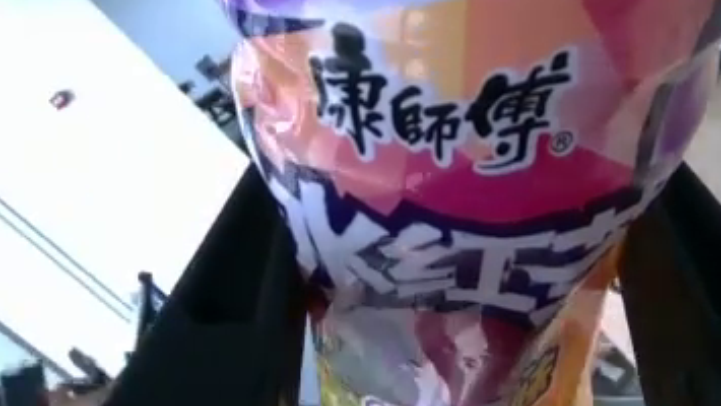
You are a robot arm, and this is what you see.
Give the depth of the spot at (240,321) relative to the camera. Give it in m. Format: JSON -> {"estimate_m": 0.085}
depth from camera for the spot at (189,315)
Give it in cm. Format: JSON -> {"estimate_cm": 8.4}
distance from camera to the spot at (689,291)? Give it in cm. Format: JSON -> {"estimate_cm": 8.3}
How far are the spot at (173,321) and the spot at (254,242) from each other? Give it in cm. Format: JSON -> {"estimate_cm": 1.6}
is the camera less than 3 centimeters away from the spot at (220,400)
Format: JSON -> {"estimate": false}
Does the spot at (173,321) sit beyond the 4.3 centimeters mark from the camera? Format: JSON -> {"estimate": true}
